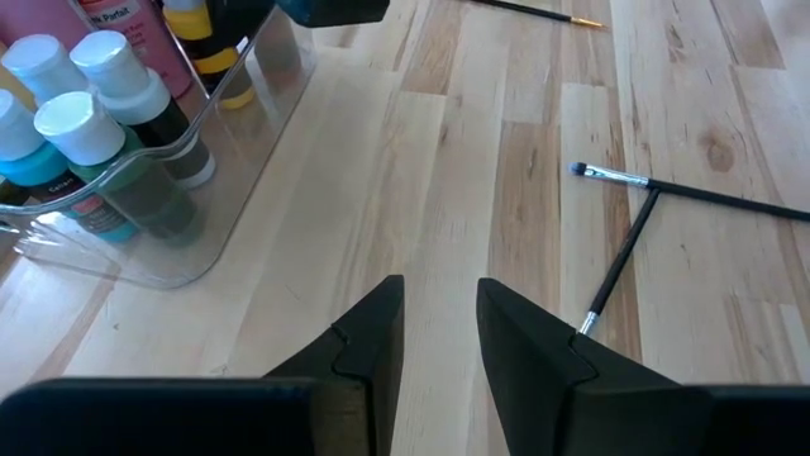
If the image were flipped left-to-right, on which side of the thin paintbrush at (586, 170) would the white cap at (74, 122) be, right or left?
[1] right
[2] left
1
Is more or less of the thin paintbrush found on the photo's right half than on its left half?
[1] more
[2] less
1
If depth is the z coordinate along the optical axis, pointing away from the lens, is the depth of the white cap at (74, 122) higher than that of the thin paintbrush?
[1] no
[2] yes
1
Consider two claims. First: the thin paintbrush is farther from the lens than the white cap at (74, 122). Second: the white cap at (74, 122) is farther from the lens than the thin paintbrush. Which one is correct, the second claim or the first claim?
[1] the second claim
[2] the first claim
2
